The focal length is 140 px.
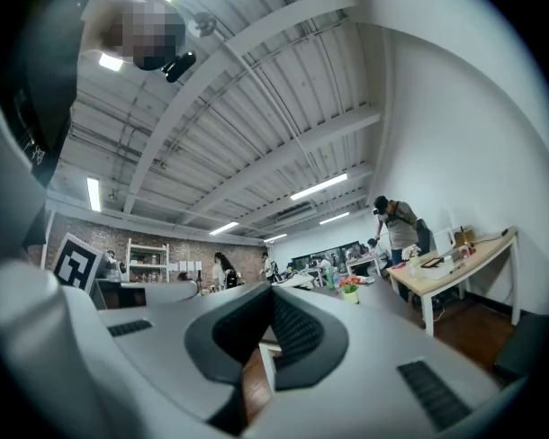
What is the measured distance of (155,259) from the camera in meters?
2.847

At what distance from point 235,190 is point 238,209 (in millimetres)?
1582

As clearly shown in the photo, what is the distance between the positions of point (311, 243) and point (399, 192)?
408.1cm

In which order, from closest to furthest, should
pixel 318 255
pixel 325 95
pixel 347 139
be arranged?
pixel 325 95 → pixel 347 139 → pixel 318 255

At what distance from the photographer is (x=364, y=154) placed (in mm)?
2827

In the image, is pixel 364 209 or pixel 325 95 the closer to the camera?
pixel 325 95

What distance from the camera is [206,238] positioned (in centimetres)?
473.5

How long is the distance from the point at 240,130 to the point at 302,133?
1.043 metres

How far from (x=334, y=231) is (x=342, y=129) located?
4.399 m

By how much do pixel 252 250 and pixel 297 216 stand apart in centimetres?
299.7

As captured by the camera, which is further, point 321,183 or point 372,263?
point 372,263

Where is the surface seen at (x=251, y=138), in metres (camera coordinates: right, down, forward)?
(-0.377, -1.341, 2.018)

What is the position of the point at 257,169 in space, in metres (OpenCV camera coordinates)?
(-0.311, -0.936, 2.440)

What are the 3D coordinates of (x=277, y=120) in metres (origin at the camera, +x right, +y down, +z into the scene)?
(0.049, -1.509, 1.784)

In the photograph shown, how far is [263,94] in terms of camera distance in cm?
139.1

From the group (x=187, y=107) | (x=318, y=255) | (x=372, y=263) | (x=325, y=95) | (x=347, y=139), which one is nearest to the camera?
(x=187, y=107)

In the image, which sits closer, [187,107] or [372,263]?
[187,107]

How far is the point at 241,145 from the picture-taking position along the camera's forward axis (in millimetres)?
2111

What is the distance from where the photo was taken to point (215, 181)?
2.838 meters

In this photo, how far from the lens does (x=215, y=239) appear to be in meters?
5.051

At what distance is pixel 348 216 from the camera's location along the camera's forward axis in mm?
5215

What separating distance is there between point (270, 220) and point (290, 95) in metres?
4.433

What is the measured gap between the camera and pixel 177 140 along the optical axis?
1.655 metres
